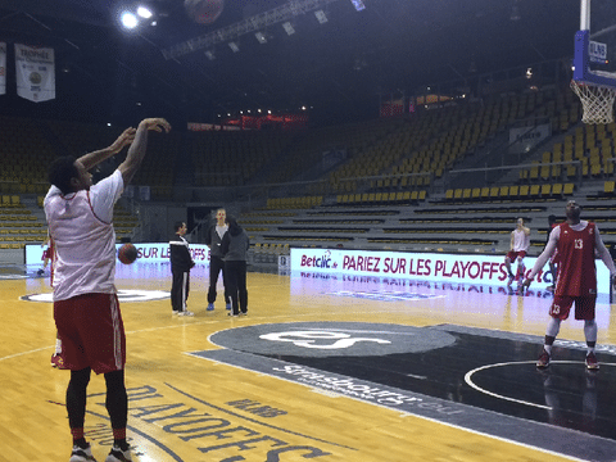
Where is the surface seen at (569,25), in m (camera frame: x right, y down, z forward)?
(8.74, -6.90, 23.08)

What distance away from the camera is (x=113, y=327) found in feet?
12.8

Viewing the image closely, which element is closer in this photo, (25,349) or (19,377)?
(19,377)

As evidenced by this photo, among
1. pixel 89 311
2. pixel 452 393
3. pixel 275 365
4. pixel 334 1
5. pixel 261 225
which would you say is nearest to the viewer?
pixel 89 311

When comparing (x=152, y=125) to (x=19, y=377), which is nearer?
(x=152, y=125)

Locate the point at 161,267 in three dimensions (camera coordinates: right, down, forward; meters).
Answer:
(-5.03, 1.25, 23.33)

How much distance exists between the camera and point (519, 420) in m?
5.00

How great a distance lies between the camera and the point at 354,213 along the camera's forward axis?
26553 mm

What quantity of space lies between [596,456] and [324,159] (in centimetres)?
2845

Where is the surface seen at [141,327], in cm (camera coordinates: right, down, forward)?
(-236, 137, 967)

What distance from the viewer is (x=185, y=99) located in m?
33.8

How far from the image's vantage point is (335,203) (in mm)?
28259

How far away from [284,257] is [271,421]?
1905 cm

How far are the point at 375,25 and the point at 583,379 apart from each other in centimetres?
1914

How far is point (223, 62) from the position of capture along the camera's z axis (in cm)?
2811

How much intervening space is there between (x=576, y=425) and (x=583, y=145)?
18.8 metres

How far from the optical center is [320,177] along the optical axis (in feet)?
104

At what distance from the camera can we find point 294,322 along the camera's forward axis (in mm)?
10243

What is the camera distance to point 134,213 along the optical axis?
1241 inches

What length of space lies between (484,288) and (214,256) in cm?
769

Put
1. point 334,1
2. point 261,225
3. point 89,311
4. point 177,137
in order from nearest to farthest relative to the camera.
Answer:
point 89,311 → point 334,1 → point 261,225 → point 177,137

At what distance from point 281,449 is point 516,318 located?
7.36 meters

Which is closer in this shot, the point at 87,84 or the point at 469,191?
the point at 469,191
